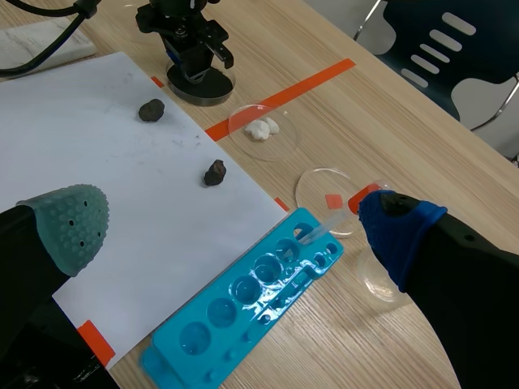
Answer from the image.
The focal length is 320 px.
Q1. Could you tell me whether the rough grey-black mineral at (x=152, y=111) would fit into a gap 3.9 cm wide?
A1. yes

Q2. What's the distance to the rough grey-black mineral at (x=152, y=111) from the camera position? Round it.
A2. 34 cm

